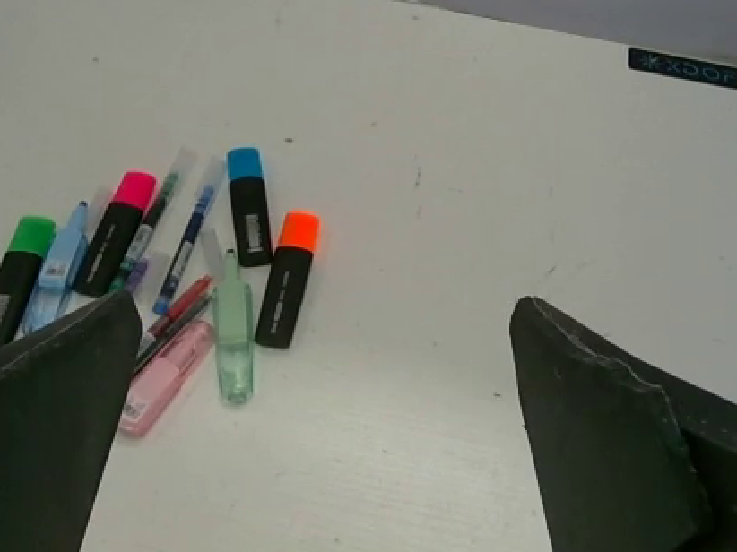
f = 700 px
Point [278, 425] or point [69, 348]: which one is farther away from the camera? -> point [278, 425]
What's the distance to point [244, 34] from the camera position in millimeters? -> approx. 651 millimetres
Find which of point [449, 323] and point [526, 407] lies farther from the camera. -> point [449, 323]
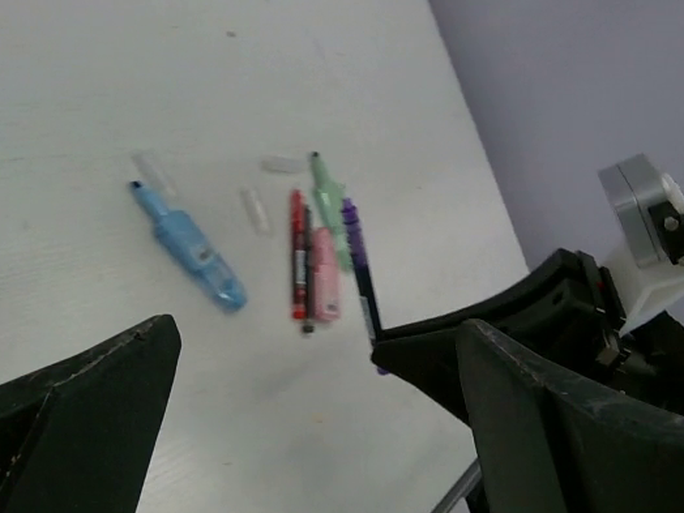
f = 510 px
Point [124, 150] or point [17, 387]: which one is farther away from the camera? -> point [124, 150]
What's the distance to point [602, 293] from the camera position in millimeters? -> approx. 256 millimetres
Find which of point [360, 470] and point [565, 52] lies farther from the camera. -> point [565, 52]
